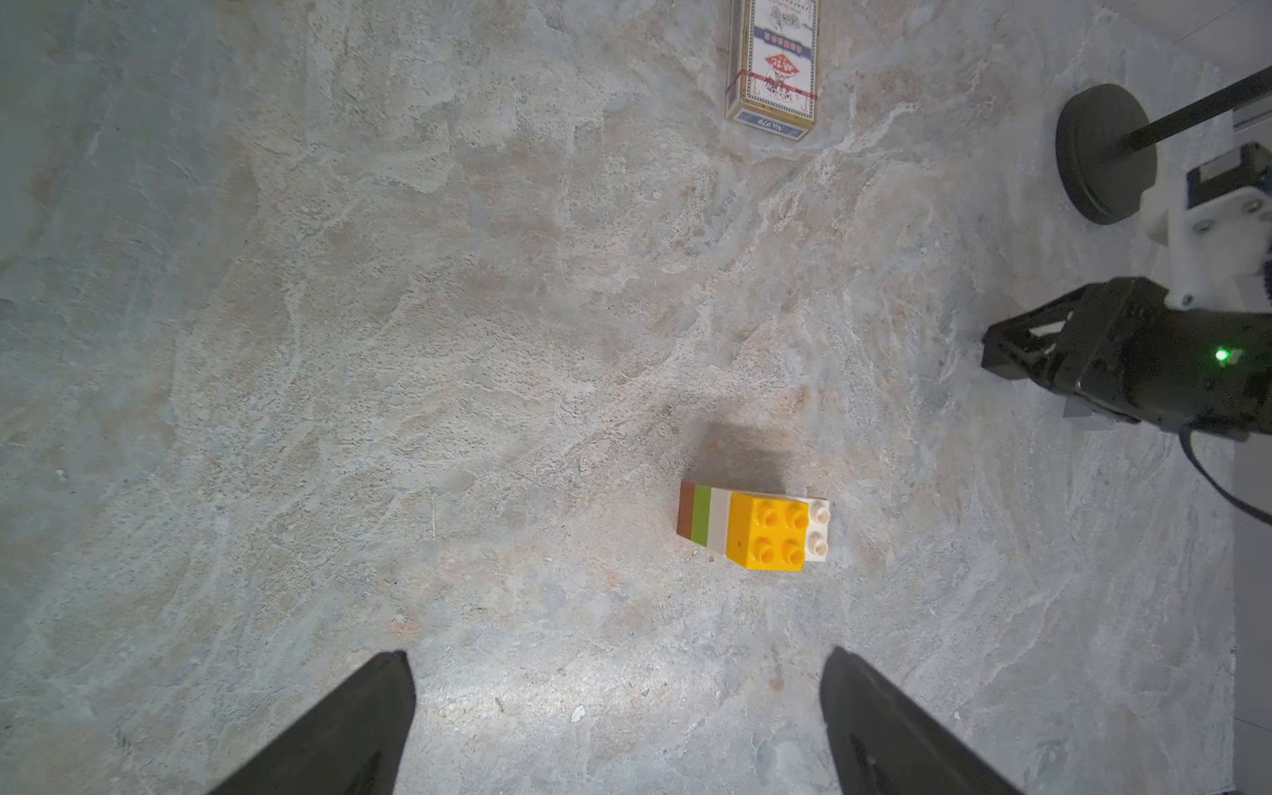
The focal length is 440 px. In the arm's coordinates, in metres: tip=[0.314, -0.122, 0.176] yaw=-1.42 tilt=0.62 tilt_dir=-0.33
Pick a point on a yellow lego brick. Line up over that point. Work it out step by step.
Yellow lego brick: pixel (766, 520)
Where the gripper would land: (528, 535)
Offset right in the picture: about 0.098 m
Offset up in the picture: about 0.013 m
Picture right, in the arm's axes = (cos(yaw), sin(yaw)) = (cos(-1.42), sin(-1.42)) = (0.150, -0.989)
Picture up, in the arm's axes = (-sin(yaw), cos(yaw)) = (0.989, 0.150)
Move = offset right * picture right + offset up * picture up = 0.098 * (0.150, -0.989) + 0.013 * (0.989, 0.150) = (0.028, -0.095) m
New position = tip + move = (0.314, -0.122) + (0.028, -0.095) = (0.342, -0.217) m
Length of the move = sqrt(0.028^2 + (-0.095)^2) = 0.099 m
Lined up before the move (within 0.02 m)? 0.099 >= 0.02, so no
